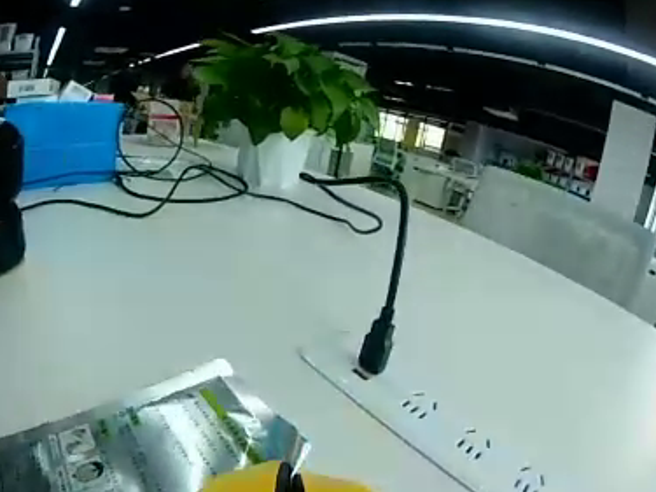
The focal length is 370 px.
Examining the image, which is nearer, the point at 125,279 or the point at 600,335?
the point at 125,279

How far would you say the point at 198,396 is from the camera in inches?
6.79

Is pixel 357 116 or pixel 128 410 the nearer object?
pixel 128 410

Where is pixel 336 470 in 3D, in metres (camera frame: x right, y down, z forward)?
(0.005, 0.103, 0.149)

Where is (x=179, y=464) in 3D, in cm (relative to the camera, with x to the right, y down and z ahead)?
(-6.3, 9.2, 12.8)

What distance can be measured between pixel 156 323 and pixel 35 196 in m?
0.412

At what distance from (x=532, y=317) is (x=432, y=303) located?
0.135m

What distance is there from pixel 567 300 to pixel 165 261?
1.761ft

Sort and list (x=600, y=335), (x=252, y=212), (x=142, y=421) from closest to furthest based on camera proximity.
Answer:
(x=142, y=421), (x=600, y=335), (x=252, y=212)

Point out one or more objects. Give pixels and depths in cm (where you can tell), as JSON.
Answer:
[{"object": "black cable", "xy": [392, 270]}, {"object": "silvery printed sheet pack", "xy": [104, 471], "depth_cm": 11.2}, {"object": "white power strip", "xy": [497, 475], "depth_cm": 15.6}, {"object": "potted plant", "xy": [279, 121], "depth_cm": 61.3}, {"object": "white table", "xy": [165, 314], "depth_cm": 24.1}]

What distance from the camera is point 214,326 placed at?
242mm

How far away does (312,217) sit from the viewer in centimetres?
55.7

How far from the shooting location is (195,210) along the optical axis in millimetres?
484

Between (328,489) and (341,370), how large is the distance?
0.464 ft

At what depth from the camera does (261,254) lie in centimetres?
38.1

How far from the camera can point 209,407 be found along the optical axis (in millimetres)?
167

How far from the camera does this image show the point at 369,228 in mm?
563

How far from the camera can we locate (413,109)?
5.458 m
